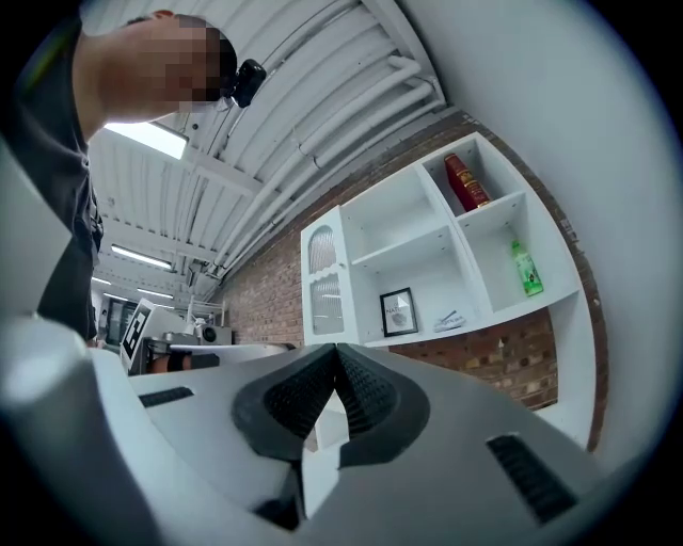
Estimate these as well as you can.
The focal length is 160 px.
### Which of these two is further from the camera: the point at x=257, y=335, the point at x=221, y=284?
point at x=221, y=284

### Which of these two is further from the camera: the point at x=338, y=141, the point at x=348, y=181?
point at x=348, y=181

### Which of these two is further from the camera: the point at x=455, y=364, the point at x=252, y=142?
point at x=252, y=142

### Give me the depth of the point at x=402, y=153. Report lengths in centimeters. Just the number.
99.7

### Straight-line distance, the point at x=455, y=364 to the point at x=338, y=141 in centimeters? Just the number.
150.1

